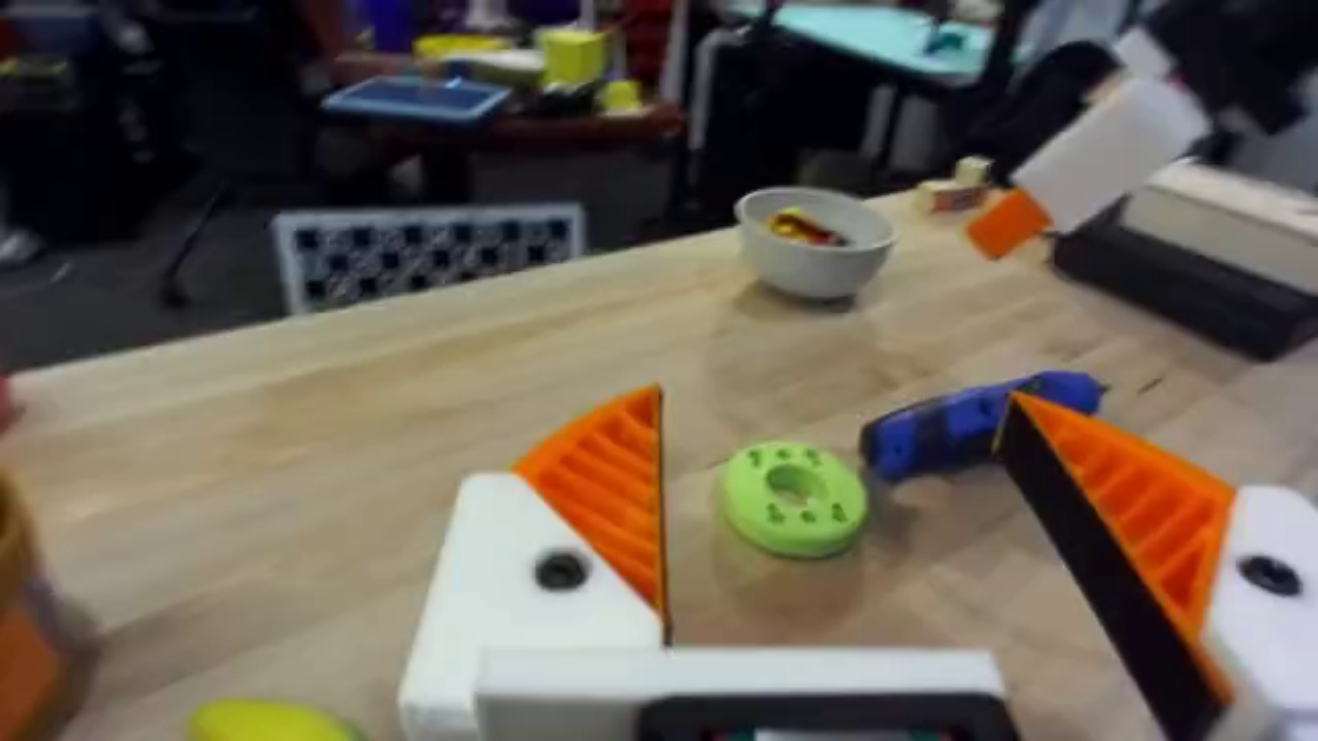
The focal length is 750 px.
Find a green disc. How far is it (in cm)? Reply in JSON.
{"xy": [793, 505], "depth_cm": 47.5}
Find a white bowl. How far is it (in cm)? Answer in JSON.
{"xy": [812, 270], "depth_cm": 66.6}
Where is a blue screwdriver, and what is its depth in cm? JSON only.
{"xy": [931, 435], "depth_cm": 50.2}
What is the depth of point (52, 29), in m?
2.65
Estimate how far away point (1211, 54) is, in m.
0.29
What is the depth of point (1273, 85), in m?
0.29
